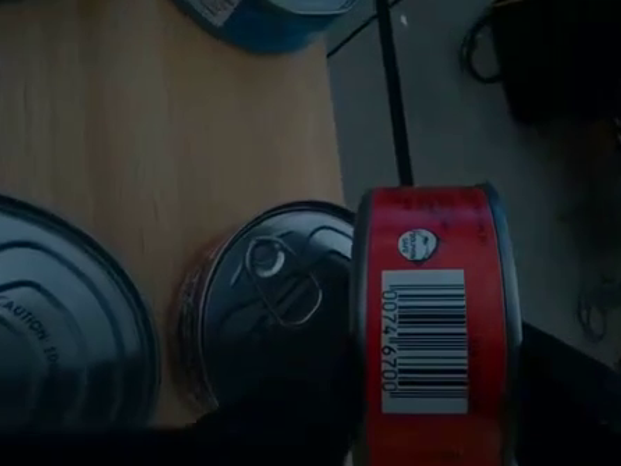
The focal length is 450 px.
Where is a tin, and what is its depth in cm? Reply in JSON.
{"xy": [261, 308], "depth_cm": 13.2}
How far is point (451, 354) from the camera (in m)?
0.084
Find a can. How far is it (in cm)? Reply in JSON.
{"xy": [437, 327], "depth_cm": 8.5}
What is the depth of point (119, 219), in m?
0.139
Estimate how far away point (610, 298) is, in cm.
234.4
